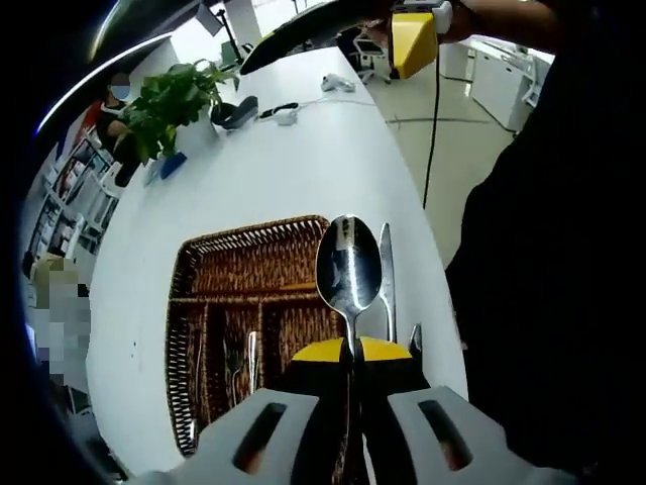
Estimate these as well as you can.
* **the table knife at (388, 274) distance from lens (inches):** 10
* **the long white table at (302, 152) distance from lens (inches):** 16
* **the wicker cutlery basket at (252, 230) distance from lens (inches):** 10
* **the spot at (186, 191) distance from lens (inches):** 16
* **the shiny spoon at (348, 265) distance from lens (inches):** 5
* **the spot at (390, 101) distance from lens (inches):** 72
